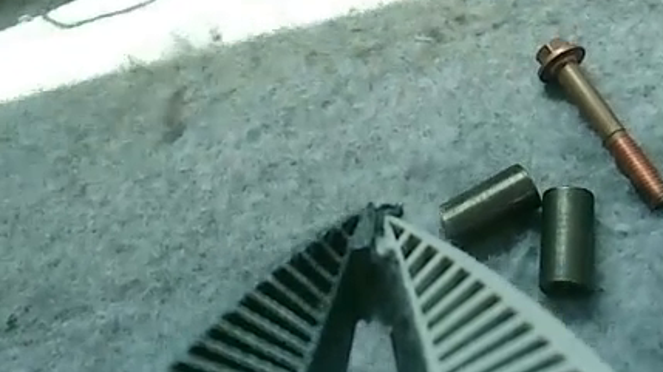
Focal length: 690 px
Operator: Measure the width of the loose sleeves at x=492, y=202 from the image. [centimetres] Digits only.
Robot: 1.7
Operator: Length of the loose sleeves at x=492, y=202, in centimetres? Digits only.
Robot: 3.5
